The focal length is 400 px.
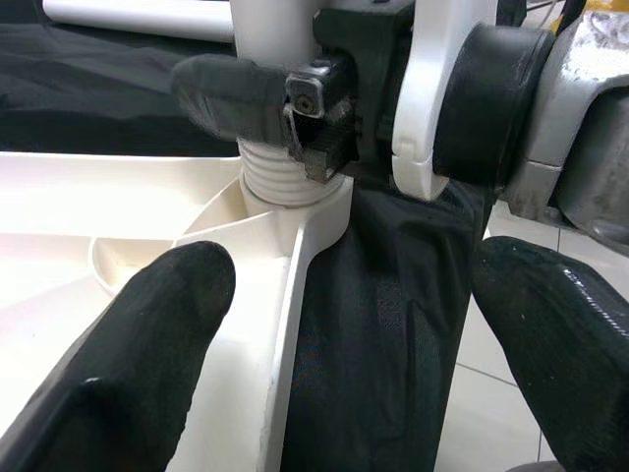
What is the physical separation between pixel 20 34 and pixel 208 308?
383 mm

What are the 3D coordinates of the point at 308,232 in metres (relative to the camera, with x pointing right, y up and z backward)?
(-0.003, 0.000, -0.176)

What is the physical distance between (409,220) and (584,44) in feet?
0.43

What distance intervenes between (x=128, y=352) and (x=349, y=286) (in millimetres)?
137

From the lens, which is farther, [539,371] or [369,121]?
[369,121]

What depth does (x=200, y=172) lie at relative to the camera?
0.663ft

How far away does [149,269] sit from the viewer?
0.08 meters

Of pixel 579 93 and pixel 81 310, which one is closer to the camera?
pixel 579 93

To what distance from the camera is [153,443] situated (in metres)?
0.06

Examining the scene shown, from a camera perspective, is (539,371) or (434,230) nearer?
(539,371)

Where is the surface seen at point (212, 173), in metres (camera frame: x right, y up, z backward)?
(-0.052, 0.031, -0.202)

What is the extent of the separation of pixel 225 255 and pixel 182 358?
0.03 metres

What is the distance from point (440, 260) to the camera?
20.0 centimetres

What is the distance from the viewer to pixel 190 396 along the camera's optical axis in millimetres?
76

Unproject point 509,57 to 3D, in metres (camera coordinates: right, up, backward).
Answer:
(0.047, 0.043, -0.095)

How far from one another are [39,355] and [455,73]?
0.17m

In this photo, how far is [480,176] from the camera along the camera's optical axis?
4.16 inches

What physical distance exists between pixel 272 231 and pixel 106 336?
0.381ft

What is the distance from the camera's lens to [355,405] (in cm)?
15.2

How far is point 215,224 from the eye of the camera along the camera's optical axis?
7.25 inches

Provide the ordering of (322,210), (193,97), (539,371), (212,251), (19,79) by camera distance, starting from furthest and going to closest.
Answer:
(19,79) → (322,210) → (193,97) → (212,251) → (539,371)

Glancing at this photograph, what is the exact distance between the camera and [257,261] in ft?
0.58

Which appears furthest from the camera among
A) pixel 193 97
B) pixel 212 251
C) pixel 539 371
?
pixel 193 97
